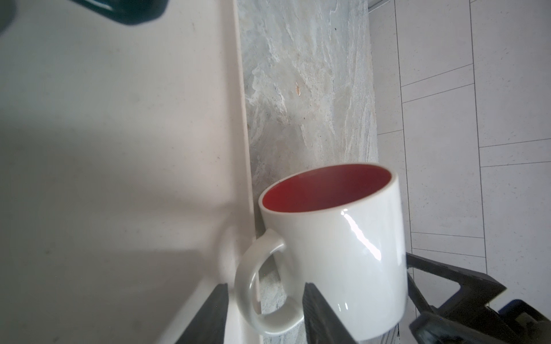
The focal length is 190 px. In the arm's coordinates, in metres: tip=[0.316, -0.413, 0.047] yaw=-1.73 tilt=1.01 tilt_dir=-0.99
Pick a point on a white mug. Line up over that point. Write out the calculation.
White mug: at (331, 238)
Going straight down, the gripper lands at: (249, 282)
Error right in the image ≈ 0.029 m
Error up in the image ≈ 0.021 m
Image right, in the arm's axes = (cos(yaw), sin(yaw)) = (cos(-1.73), sin(-1.73)) = (-0.159, -0.987)
Image up, in the arm's axes = (-sin(yaw), cos(yaw)) = (0.987, -0.159)
Move = error right · image right + error up · image up = 0.029 · (-0.159, -0.987) + 0.021 · (0.987, -0.159) = (0.016, -0.032) m
Target = tip + move = (0.316, -0.413) + (0.016, -0.032) = (0.332, -0.445) m
Distance to move = √(0.016² + (-0.032)²) = 0.036 m
Already lined up (within 0.02 m)? 0.036 ≥ 0.02, so no
